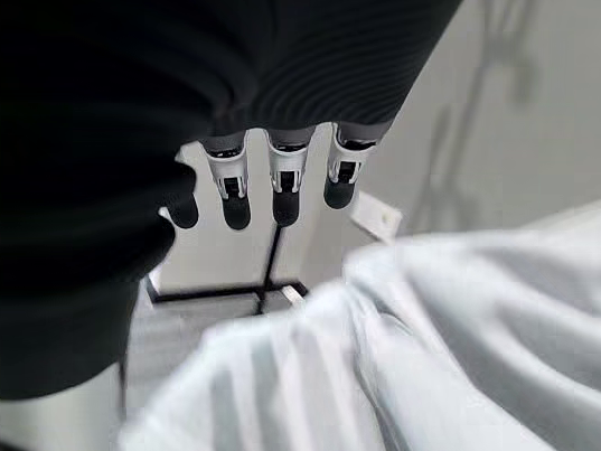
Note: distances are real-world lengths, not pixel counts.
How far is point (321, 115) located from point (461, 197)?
0.741 metres

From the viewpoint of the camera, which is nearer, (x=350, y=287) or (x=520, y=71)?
(x=350, y=287)

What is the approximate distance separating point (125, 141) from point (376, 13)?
5.1cm

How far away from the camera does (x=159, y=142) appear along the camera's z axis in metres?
0.063

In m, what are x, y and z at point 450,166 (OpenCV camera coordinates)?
(0.315, -0.124, 0.789)

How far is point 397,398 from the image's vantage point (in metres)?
0.110

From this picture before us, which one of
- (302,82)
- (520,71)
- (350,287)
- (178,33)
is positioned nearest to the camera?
(178,33)

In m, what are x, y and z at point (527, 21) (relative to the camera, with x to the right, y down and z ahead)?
(0.397, -0.357, 0.678)

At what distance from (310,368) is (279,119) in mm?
95

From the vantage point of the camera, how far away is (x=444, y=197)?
31.32 inches

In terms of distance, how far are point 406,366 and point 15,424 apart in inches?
4.28

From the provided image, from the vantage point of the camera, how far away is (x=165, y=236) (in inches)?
2.94

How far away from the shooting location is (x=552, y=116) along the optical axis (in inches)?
25.39

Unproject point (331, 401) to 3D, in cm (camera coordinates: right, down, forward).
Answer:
(1.1, 6.1, 12.1)

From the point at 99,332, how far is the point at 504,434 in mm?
102

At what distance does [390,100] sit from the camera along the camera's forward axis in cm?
9.8

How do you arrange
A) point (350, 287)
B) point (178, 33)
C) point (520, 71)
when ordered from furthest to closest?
point (520, 71) > point (350, 287) > point (178, 33)

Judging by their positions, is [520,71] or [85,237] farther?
[520,71]

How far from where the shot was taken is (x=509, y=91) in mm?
699

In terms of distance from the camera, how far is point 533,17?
2.203 feet

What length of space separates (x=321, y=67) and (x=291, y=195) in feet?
0.414

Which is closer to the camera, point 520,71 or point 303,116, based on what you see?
point 303,116

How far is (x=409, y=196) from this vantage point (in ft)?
2.871
